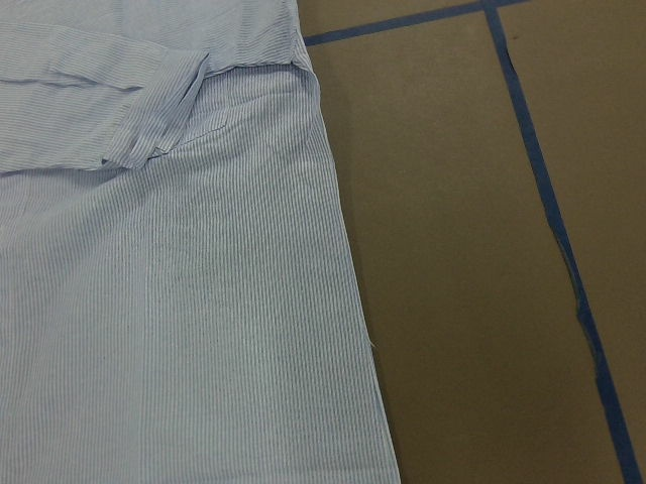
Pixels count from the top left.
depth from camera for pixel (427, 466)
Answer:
281 millimetres
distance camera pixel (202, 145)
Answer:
365 millimetres
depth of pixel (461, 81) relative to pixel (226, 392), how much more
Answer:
50 millimetres
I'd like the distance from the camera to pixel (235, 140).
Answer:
363 millimetres
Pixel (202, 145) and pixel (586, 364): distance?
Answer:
308 millimetres
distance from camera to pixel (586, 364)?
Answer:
286 millimetres
